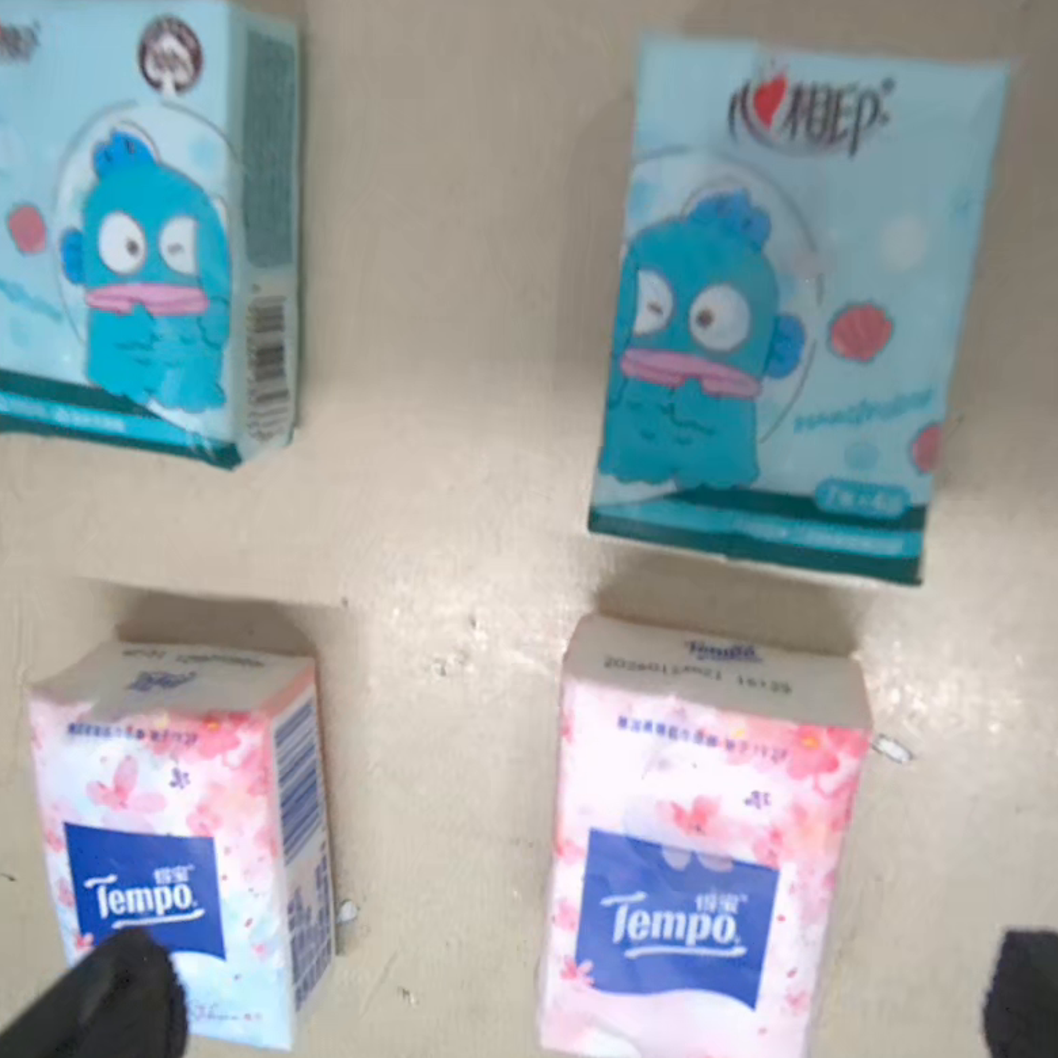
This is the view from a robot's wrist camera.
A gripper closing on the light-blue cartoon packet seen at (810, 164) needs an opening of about 51 mm.
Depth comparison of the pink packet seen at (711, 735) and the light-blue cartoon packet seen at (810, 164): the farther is the pink packet.
